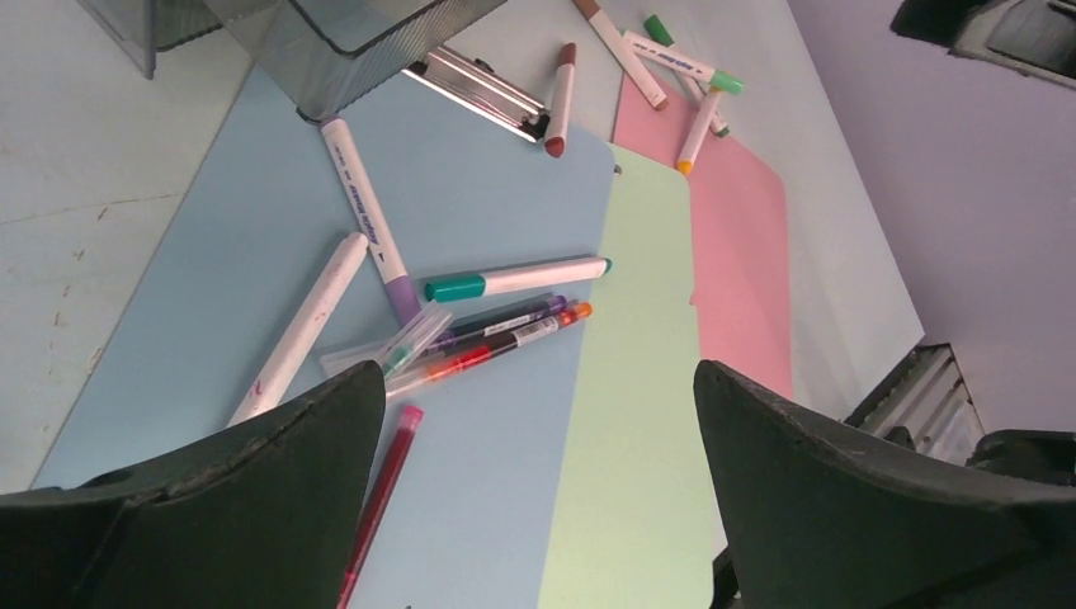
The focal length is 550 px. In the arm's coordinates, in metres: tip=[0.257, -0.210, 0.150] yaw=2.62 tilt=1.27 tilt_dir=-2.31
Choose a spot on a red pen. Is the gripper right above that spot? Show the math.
Red pen: at (413, 415)
Spot straight below the gripper: (373, 420)
Error right in the picture ≈ 0.017 m
Error up in the picture ≈ 0.003 m
Picture right, in the arm's axes = (cos(yaw), sin(yaw)) = (cos(2.62), sin(2.62)) = (-0.867, 0.498)
Picture up, in the arm's axes = (-sin(yaw), cos(yaw)) = (-0.498, -0.867)
Move = error right · picture right + error up · picture up = 0.017 · (-0.867, 0.498) + 0.003 · (-0.498, -0.867) = (-0.016, 0.006) m
Goal = tip + move = (0.257, -0.210) + (-0.016, 0.006) = (0.241, -0.204) m
Length of the move = √((-0.016)² + 0.006²) = 0.017 m
Lined up (within 0.02 m)? 0.017 < 0.02, so yes
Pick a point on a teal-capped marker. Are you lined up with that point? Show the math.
Teal-capped marker: at (551, 273)
Spot straight below the gripper: (373, 420)
Error right in the picture ≈ 0.092 m
Error up in the picture ≈ 0.090 m
Picture right, in the arm's axes = (cos(yaw), sin(yaw)) = (cos(2.62), sin(2.62)) = (-0.867, 0.498)
Picture up, in the arm's axes = (-sin(yaw), cos(yaw)) = (-0.498, -0.867)
Move = error right · picture right + error up · picture up = 0.092 · (-0.867, 0.498) + 0.090 · (-0.498, -0.867) = (-0.125, -0.032) m
Goal = tip + move = (0.257, -0.210) + (-0.125, -0.032) = (0.132, -0.242) m
Length of the move = √((-0.125)² + (-0.032)²) = 0.129 m
Lined up (within 0.02 m)? 0.129 ≥ 0.02, so no
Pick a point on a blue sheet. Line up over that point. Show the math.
Blue sheet: at (491, 206)
Spot straight below the gripper: (373, 420)
Error right in the picture ≈ 0.056 m
Error up in the picture ≈ 0.127 m
Picture right, in the arm's axes = (cos(yaw), sin(yaw)) = (cos(2.62), sin(2.62)) = (-0.867, 0.498)
Picture up, in the arm's axes = (-sin(yaw), cos(yaw)) = (-0.498, -0.867)
Move = error right · picture right + error up · picture up = 0.056 · (-0.867, 0.498) + 0.127 · (-0.498, -0.867) = (-0.112, -0.082) m
Goal = tip + move = (0.257, -0.210) + (-0.112, -0.082) = (0.145, -0.292) m
Length of the move = √((-0.112)² + (-0.082)²) = 0.139 m
Lined up before the move (within 0.02 m)? 0.139 ≥ 0.02, so no
